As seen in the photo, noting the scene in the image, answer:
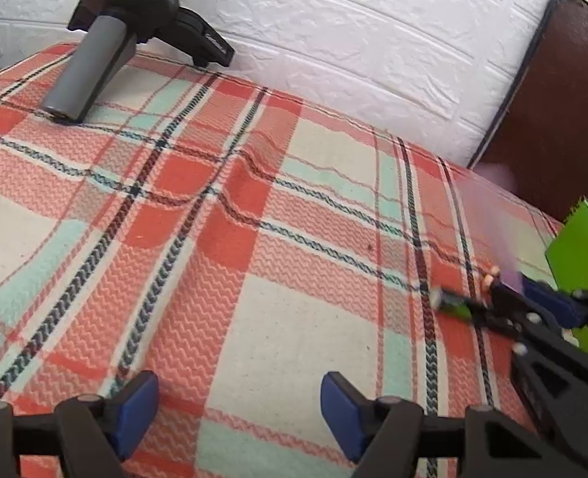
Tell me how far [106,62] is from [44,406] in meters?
0.254

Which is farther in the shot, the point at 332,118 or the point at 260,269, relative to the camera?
the point at 332,118

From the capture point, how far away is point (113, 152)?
25.4 cm

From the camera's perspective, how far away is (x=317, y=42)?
0.406 meters

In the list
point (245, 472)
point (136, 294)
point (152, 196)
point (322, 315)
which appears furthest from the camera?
point (152, 196)

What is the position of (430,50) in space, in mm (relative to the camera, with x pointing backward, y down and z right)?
(-394, -198, 146)

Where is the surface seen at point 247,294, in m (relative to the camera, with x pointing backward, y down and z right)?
(-0.205, 0.027, -0.023)

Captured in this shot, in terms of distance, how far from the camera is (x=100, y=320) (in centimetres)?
17.1

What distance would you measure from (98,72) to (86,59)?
1.4cm

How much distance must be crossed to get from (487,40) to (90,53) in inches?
14.84

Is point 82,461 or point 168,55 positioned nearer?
point 82,461

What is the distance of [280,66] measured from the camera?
427 millimetres

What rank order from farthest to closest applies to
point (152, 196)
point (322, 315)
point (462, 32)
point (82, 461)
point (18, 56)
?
point (18, 56) → point (462, 32) → point (152, 196) → point (322, 315) → point (82, 461)

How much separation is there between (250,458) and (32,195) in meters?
0.188

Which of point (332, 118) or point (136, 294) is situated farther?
point (332, 118)

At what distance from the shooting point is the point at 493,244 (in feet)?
1.105

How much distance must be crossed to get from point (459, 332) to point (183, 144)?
0.219m

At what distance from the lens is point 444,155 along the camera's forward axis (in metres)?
0.465

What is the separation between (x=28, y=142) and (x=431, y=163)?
1.180 feet

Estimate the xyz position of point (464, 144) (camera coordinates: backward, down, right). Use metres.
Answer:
(-0.453, -0.112, 0.199)

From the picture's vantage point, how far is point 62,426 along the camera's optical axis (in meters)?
0.073

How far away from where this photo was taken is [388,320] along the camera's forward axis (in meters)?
0.226

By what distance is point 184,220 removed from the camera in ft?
0.712
